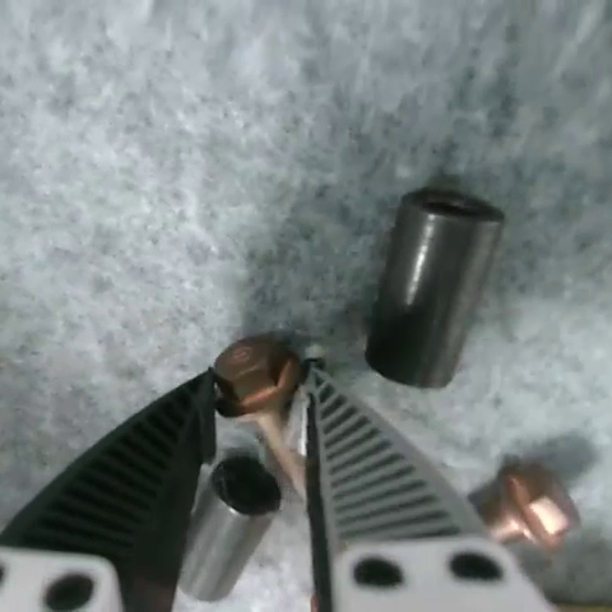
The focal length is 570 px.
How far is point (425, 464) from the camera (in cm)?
9.7
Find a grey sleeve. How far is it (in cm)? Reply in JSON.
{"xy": [228, 525], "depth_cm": 13.2}
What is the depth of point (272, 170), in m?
0.109
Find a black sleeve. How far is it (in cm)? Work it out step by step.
Pixel: (432, 287)
Opposite edges: (404, 383), (458, 191)
Size in the image = sqrt((458 - 404)^2 + (383 - 191)^2) = 199 px
True size ≈ 3.7 cm
Distance from the camera = focal length * true size / size in the image = 570 * 3.7 / 199 = 10.6 cm
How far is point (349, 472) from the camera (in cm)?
9.6
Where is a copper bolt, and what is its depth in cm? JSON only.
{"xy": [254, 365], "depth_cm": 11.5}
